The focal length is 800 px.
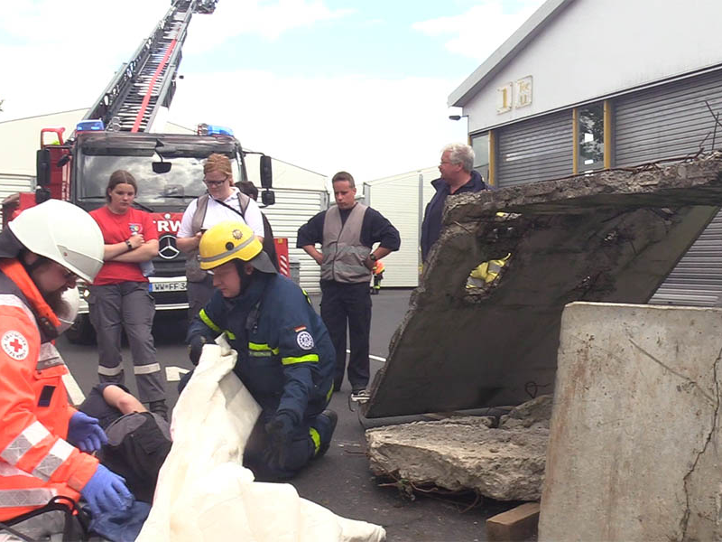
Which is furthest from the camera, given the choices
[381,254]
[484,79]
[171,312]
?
[484,79]

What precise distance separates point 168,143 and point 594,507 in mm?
7528

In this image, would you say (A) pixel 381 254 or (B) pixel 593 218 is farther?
(A) pixel 381 254

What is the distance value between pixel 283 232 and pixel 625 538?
46.3 feet

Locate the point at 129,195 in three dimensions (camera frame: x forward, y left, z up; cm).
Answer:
(558, 163, 53)

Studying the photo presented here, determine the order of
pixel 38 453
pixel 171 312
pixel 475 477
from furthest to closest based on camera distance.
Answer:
pixel 171 312 > pixel 475 477 > pixel 38 453

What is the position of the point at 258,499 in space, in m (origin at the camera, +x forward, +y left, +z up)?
(2.73, 0.35, -0.78)

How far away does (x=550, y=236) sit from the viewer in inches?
159

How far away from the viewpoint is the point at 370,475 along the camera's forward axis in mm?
4145

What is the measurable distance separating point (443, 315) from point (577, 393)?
137cm

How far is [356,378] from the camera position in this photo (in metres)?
5.86

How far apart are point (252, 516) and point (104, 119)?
10.2 m

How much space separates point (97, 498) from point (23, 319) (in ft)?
2.04

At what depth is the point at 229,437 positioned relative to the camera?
3.49 metres

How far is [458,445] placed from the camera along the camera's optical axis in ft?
12.6

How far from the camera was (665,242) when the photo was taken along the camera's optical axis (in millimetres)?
4404

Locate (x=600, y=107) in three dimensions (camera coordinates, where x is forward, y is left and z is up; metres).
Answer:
(11.09, -3.33, 2.27)

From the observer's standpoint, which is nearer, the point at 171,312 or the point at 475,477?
the point at 475,477

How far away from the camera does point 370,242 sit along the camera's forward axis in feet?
19.8

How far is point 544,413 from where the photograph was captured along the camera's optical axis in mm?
4417

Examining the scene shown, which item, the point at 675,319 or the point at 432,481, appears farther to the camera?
the point at 432,481

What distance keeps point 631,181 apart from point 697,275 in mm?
7470

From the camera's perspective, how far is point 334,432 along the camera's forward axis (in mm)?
5014
